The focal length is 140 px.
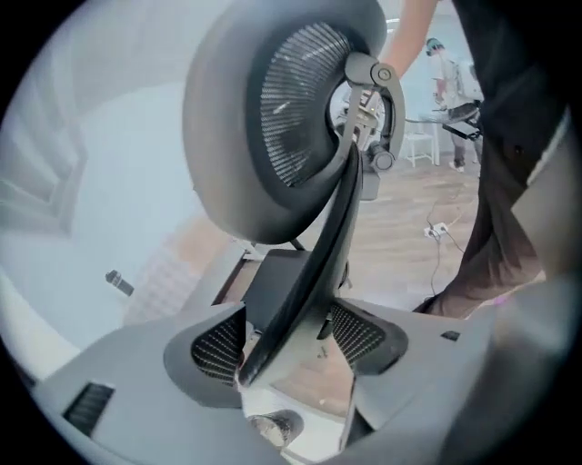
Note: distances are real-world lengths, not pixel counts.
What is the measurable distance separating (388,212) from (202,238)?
193.6 centimetres

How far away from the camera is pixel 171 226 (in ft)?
3.443

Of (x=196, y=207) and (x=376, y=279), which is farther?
(x=196, y=207)

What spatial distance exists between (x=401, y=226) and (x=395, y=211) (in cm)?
21.0

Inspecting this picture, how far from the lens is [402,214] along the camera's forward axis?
3.591 feet

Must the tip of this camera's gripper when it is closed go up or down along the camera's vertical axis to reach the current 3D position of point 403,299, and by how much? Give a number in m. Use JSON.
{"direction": "down", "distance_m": 0.401}

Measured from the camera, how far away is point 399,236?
993 millimetres

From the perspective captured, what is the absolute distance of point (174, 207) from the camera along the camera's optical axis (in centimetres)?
107.6

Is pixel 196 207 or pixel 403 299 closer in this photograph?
pixel 403 299

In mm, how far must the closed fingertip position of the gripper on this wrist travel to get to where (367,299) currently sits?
1011

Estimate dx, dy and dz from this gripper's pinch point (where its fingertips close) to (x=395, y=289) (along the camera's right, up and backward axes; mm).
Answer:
(712, -350, -672)

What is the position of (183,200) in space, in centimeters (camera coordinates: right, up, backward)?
(-108.9, 31.6, -115.2)

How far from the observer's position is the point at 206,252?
52.28 inches

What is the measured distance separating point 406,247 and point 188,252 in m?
1.963

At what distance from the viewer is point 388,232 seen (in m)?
1.079

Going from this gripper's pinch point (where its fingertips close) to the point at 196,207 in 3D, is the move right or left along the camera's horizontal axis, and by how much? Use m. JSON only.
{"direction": "left", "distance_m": 1.012}

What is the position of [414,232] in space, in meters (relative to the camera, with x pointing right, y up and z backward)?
(1.038, -0.004, -0.936)

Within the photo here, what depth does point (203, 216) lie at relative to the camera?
1330mm

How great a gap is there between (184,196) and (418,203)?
2345 mm

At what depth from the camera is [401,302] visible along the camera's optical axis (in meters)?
0.705

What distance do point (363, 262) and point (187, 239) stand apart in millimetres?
1642

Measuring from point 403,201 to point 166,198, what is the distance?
7.687 ft

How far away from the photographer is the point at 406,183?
50.10 inches

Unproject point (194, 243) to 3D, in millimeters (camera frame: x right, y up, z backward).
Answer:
(-995, -125, -1227)
